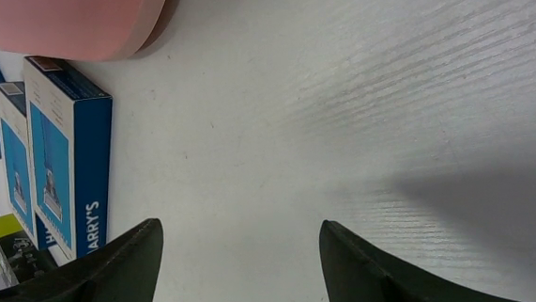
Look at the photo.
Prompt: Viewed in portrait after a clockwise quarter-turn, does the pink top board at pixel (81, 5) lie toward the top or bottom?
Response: Top

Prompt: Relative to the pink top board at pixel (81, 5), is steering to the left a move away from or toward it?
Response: Toward

